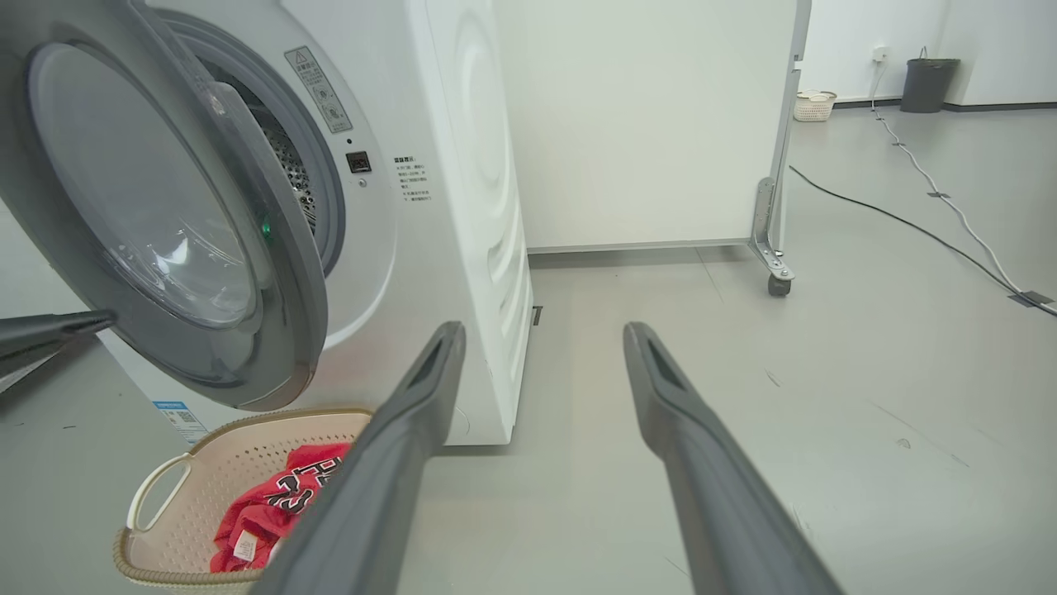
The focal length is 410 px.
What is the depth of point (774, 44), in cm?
79.3
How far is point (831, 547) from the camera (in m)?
0.483
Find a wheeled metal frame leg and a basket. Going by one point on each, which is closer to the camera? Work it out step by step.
Wheeled metal frame leg: pixel (779, 283), depth ≈ 92.9 cm
Basket: pixel (163, 548), depth ≈ 48.9 cm
Compare the depths: 48.9 < 92.9
Answer: basket
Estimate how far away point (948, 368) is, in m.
0.677
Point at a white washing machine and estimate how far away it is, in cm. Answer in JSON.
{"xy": [258, 180], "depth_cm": 27.4}
